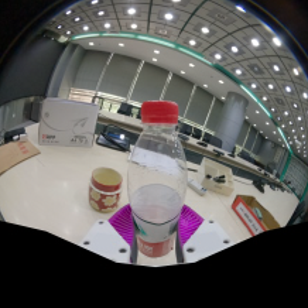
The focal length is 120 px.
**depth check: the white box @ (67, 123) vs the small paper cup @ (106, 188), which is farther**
the white box

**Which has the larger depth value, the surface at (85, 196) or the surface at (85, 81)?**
the surface at (85, 81)

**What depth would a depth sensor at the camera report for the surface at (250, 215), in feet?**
1.2 ft

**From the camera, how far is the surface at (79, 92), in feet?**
13.0 ft

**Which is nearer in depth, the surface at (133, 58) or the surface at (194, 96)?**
the surface at (133, 58)

